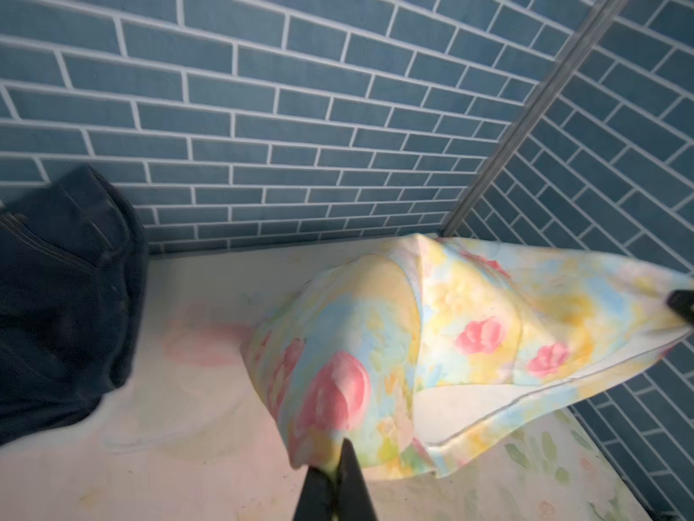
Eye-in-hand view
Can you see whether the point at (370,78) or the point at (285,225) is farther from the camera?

point at (285,225)

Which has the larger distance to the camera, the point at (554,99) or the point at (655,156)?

point at (554,99)

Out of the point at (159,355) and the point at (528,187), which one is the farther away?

point at (528,187)

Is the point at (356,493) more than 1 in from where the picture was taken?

Yep.

